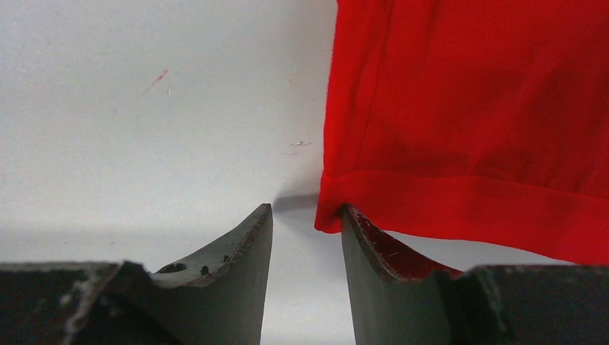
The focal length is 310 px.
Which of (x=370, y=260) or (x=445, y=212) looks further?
(x=445, y=212)

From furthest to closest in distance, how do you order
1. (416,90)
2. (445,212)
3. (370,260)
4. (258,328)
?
(445,212)
(416,90)
(258,328)
(370,260)

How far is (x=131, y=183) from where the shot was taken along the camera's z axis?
0.141 m

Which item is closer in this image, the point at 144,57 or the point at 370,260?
the point at 370,260

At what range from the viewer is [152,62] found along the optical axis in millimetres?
118

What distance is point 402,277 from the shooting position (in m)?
0.064

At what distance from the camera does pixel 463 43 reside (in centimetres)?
12.1

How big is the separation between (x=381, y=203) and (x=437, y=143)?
0.039 m

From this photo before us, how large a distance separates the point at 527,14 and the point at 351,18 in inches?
2.59

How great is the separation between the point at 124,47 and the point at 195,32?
0.027 metres

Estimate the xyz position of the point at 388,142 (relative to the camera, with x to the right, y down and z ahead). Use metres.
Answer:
(0.037, -0.014, 0.140)

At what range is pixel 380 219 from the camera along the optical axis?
15.7cm

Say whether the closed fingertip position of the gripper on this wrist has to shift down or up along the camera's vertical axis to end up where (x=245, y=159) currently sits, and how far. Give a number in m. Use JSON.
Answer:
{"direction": "up", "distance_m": 0.024}

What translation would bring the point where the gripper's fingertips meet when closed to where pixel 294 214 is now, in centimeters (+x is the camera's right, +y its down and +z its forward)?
(-0.6, 0.4, 1.0)

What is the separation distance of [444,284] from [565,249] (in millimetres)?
160

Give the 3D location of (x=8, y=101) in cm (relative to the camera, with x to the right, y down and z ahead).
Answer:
(-11.6, -2.8, 11.9)

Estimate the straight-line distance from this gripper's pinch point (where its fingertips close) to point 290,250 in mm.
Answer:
34

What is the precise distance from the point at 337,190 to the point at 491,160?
7.2 centimetres

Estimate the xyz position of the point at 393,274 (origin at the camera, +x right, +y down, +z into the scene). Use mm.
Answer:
(18, 21, 65)

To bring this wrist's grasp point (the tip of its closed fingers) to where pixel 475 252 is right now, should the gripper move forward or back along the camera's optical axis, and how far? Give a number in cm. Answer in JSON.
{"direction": "forward", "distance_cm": 2.9}

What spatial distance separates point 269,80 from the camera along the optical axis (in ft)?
0.415

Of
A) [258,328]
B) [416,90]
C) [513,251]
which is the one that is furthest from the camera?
[513,251]

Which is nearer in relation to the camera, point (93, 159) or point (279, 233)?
point (93, 159)

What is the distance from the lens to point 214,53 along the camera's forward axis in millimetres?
119

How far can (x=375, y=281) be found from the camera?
71mm

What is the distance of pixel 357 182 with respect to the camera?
0.492 feet
